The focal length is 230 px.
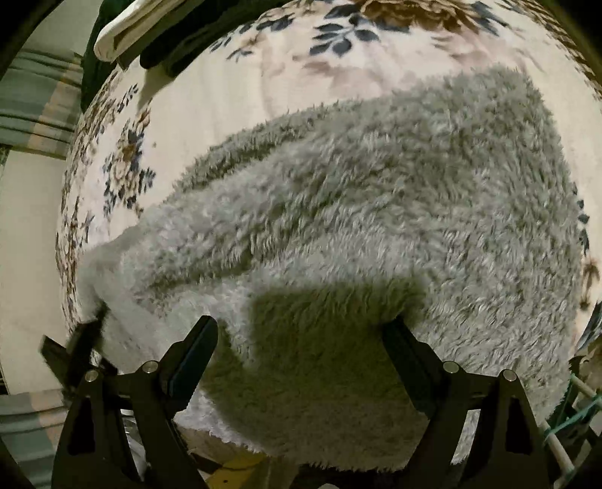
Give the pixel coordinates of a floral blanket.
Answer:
(240, 94)

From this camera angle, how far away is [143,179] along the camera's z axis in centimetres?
31.6

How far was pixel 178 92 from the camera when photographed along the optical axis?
29.7cm

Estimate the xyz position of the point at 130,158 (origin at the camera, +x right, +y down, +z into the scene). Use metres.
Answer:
(-0.353, -0.204, 0.354)

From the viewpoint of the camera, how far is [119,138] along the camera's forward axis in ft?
1.312

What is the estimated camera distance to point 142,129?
0.343 meters

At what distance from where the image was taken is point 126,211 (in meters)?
0.341

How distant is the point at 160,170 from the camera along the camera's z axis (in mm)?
293

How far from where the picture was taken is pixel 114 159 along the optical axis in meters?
0.399

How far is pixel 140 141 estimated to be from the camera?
33.8 centimetres

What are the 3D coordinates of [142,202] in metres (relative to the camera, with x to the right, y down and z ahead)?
(-0.261, -0.089, 0.313)

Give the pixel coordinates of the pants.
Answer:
[376, 210]
